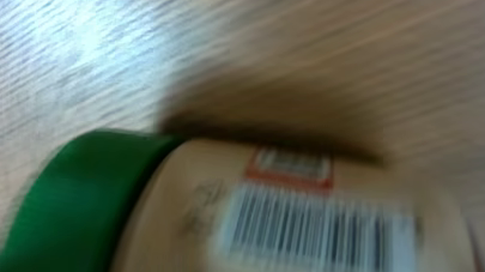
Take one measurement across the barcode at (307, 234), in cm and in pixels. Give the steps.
True span ≈ 3.2 cm
Endpoints: (226, 220), (414, 253)
Span in the image = √((414 - 226)² + (253 - 220)²) = 191 px
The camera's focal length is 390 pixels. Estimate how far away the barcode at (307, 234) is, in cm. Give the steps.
Distance from the camera = focal length × true span / span in the image = 390 × 3.2 / 191 = 6.5 cm
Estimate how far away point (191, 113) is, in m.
0.111
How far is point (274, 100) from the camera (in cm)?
10.2
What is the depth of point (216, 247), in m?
0.064
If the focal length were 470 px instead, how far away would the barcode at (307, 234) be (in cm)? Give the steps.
Distance from the camera = focal length × true span / span in the image = 470 × 3.2 / 191 = 7.9 cm
